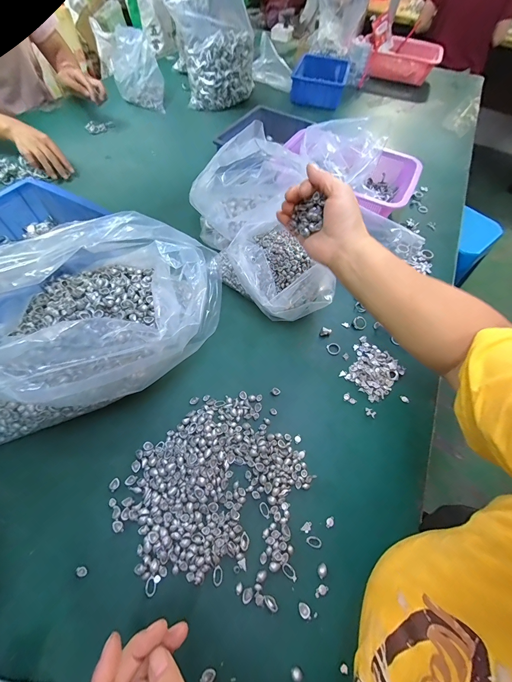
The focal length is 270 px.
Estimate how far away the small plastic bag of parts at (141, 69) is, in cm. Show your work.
Opposite edges: (120, 26), (150, 109)
Real size ≈ 27.3 cm
Apparent size = sqrt((150 - 120)^2 + (109 - 26)^2) = 88 px
Distance = focal length * real size / apparent size = 270 * 27.3 / 88 = 83.8 cm
